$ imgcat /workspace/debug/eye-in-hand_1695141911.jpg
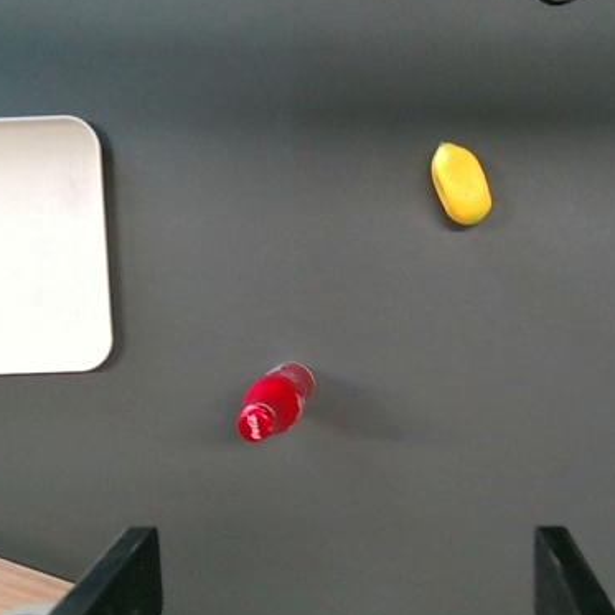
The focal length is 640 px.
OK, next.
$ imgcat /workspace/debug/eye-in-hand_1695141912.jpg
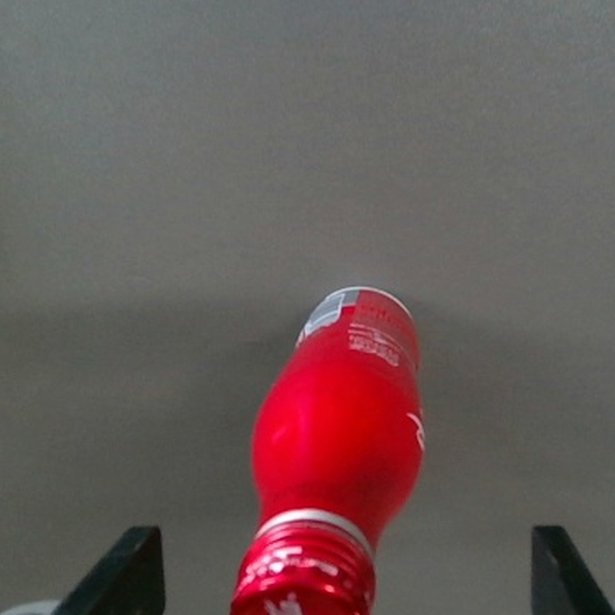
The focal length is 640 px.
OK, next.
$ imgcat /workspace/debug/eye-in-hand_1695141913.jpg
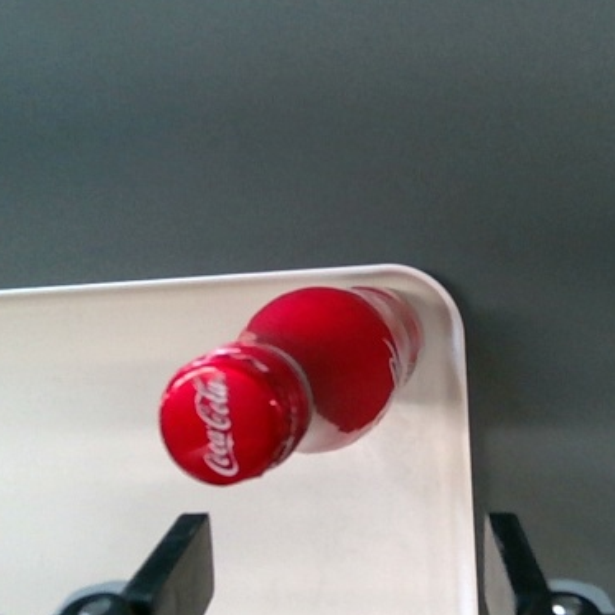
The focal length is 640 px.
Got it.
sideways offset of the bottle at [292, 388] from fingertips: 0.011 m to the left
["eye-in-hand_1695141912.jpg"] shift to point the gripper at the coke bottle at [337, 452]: 0.000 m to the left and 0.024 m up
